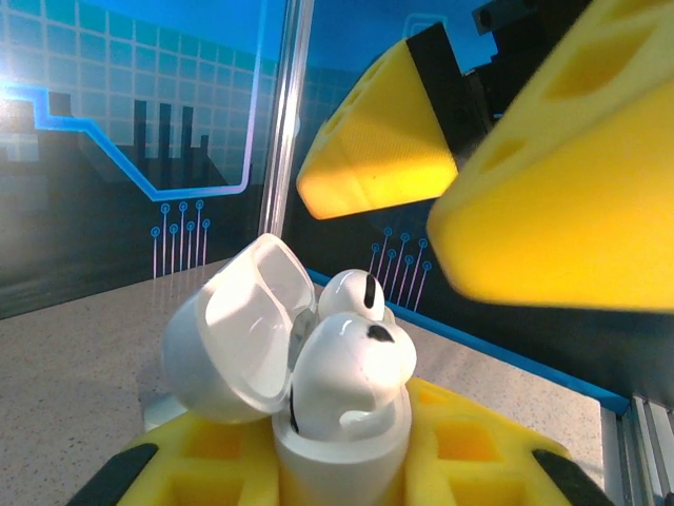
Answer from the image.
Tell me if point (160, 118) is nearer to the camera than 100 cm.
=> yep
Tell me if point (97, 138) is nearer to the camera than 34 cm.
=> nope
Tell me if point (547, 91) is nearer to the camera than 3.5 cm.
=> nope
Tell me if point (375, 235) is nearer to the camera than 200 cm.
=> yep
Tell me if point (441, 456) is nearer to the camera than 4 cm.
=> nope
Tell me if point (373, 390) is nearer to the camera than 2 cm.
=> nope
